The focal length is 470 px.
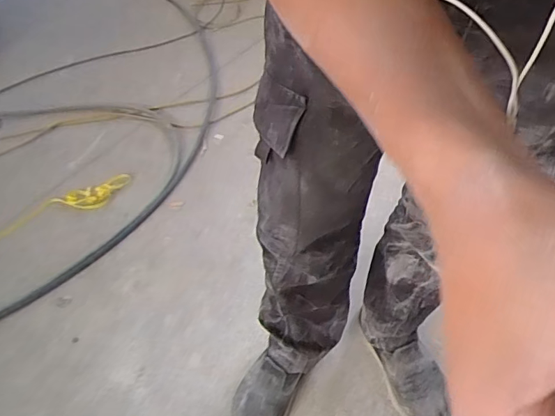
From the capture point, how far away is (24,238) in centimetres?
124.3

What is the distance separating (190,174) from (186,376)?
0.53m

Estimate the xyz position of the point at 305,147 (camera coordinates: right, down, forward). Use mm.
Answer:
(31, -65, 495)

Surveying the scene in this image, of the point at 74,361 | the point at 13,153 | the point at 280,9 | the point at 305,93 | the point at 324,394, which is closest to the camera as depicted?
the point at 280,9

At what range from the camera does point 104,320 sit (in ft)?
3.52

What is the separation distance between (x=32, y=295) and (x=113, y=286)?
18.2cm

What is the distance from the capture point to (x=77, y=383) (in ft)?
3.29

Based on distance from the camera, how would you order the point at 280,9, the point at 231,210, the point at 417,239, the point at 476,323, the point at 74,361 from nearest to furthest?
the point at 476,323
the point at 280,9
the point at 417,239
the point at 74,361
the point at 231,210

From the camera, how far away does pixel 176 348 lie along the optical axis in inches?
39.60

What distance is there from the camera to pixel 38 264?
1.19 m

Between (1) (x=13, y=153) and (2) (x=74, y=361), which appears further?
(1) (x=13, y=153)

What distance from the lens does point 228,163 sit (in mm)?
1285

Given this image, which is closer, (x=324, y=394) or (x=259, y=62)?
(x=324, y=394)

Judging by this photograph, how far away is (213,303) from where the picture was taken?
105.9 cm

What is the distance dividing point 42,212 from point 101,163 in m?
0.20

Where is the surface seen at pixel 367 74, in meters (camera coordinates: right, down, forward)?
(0.045, -0.067, 0.227)

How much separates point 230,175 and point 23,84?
90.5cm

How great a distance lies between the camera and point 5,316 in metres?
1.11

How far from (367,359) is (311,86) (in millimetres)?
628

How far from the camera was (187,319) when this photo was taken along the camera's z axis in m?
1.04

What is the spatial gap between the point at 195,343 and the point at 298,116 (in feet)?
2.22

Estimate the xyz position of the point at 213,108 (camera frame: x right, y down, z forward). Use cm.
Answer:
(-19.0, -30.5, 142.9)
